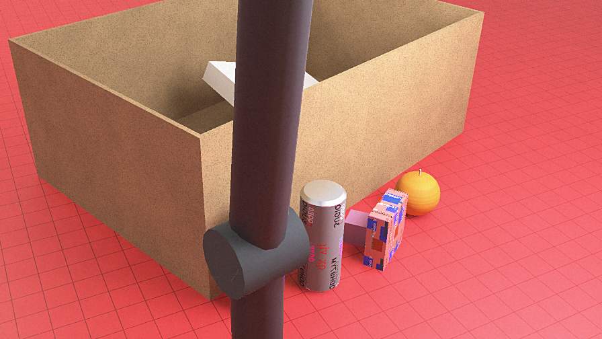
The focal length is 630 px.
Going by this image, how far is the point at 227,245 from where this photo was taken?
20.05 inches

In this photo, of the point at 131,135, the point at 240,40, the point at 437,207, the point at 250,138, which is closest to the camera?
the point at 240,40

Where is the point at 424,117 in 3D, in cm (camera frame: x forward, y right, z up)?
(100.2, 19.5, 8.3)

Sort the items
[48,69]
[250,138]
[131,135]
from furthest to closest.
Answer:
1. [48,69]
2. [131,135]
3. [250,138]

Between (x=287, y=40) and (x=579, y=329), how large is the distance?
0.53 metres

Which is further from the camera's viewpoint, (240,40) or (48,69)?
(48,69)

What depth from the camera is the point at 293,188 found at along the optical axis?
798mm

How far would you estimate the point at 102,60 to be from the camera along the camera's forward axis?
0.98 m

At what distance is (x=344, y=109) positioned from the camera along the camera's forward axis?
2.688ft

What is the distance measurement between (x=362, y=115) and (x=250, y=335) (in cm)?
38.8

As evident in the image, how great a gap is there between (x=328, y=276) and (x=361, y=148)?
0.700ft

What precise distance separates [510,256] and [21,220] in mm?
669

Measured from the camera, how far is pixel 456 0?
1.84 m

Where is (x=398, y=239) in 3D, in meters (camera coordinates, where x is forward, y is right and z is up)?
(0.840, 0.130, -0.093)

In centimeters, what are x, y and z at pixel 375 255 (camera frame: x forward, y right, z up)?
(80.0, 9.4, -10.9)

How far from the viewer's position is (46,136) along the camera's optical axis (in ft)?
2.95

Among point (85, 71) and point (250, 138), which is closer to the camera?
point (250, 138)

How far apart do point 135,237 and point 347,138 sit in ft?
1.01

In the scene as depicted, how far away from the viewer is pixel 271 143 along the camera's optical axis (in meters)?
0.45

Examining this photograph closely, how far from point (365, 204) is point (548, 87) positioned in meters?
0.61

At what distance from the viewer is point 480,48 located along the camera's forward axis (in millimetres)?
1508

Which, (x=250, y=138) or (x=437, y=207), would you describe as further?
(x=437, y=207)

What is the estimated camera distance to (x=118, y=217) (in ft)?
2.75
